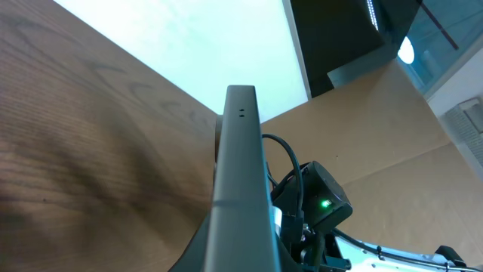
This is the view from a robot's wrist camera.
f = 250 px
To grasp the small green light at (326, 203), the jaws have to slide right.
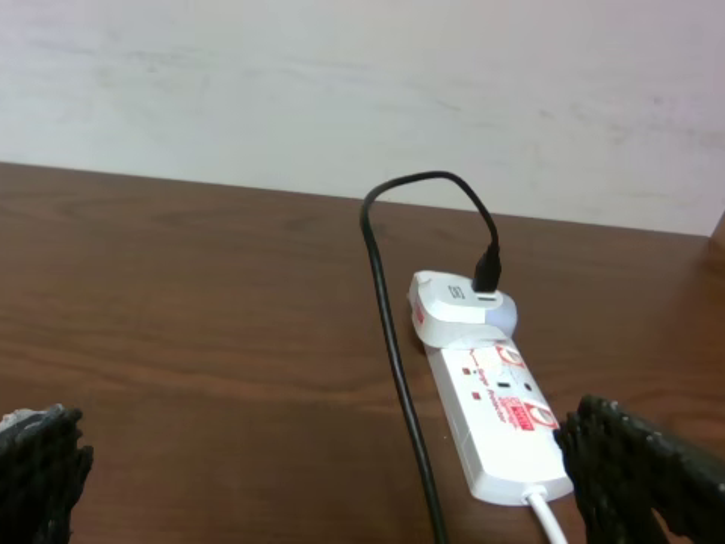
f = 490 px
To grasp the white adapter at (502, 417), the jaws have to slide right.
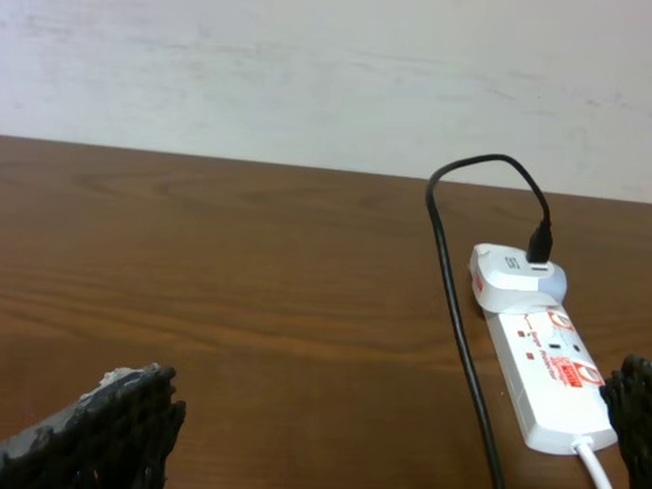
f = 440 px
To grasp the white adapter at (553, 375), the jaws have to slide right.
